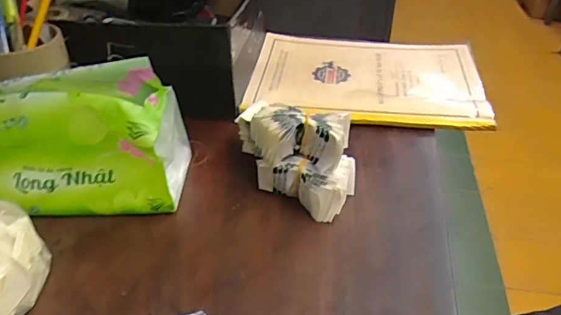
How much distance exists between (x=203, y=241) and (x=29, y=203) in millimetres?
161

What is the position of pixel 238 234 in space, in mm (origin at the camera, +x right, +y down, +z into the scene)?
(-38, 68, 411)

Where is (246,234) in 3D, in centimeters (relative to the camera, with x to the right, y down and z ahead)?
(-3.0, 6.9, 41.0)

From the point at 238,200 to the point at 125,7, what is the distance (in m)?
0.356

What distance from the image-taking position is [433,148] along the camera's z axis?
0.514 metres

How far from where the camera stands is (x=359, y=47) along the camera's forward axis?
0.680 m

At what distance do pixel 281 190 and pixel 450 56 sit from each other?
367 millimetres

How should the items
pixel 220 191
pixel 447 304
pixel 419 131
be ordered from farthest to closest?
pixel 419 131, pixel 220 191, pixel 447 304

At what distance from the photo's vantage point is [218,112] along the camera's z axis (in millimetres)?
542

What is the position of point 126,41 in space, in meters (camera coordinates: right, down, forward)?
(-0.166, -0.125, 0.503)

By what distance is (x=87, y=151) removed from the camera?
15.84 inches

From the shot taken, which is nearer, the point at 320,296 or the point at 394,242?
the point at 320,296

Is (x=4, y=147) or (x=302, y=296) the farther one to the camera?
(x=4, y=147)

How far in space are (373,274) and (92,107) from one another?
26.9 centimetres

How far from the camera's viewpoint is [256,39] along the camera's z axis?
2.082 feet

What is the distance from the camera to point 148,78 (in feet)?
1.396

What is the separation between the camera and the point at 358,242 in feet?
1.324

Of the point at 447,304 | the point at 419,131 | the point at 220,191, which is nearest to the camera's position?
the point at 447,304

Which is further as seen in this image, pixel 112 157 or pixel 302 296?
pixel 112 157

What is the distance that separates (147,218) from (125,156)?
6.0 centimetres

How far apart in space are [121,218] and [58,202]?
5.8 cm

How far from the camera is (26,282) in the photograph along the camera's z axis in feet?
1.111

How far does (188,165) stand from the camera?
47.8cm
